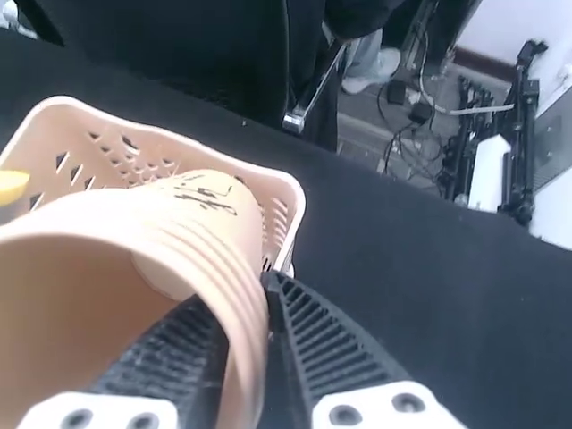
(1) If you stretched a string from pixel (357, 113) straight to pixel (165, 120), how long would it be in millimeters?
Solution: 670mm
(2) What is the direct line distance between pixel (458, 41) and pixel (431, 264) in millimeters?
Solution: 879mm
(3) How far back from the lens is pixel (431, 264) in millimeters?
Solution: 380mm
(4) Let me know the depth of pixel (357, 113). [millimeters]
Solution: 993mm
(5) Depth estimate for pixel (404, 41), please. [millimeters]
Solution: 1045mm
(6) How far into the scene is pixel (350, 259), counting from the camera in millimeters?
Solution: 372mm
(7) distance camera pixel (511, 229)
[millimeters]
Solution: 409mm
